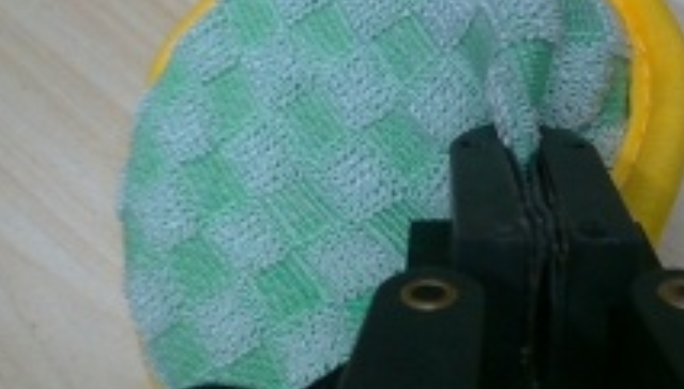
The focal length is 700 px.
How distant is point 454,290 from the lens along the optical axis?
7.2cm

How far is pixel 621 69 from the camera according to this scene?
120mm

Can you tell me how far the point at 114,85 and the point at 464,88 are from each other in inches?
3.73

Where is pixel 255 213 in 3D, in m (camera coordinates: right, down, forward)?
(-0.015, 0.003, 0.127)

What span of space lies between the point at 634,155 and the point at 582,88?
0.051ft

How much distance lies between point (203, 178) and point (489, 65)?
57 mm

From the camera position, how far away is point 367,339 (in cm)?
6.6

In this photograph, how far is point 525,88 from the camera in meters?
0.10

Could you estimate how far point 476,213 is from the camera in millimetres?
81

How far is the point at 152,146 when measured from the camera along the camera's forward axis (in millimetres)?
141

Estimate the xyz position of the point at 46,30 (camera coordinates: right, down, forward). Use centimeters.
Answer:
(-7.2, -4.1, 18.3)

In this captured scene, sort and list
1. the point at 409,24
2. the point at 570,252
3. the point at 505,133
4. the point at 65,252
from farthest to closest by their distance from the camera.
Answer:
the point at 65,252
the point at 409,24
the point at 505,133
the point at 570,252

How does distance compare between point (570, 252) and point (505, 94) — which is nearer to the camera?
point (570, 252)

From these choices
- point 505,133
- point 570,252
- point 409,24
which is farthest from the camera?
point 409,24

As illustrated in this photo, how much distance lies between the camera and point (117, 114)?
0.17 meters

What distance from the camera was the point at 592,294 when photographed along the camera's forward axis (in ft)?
0.24

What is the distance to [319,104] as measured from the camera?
0.13 meters

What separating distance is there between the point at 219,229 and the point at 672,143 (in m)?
0.08

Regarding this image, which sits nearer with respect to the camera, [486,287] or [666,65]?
[486,287]

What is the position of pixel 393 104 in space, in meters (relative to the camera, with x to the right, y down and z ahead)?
(0.009, -0.016, 0.120)

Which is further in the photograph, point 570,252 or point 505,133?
point 505,133

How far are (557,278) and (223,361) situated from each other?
66 millimetres

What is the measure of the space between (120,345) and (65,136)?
0.05 metres
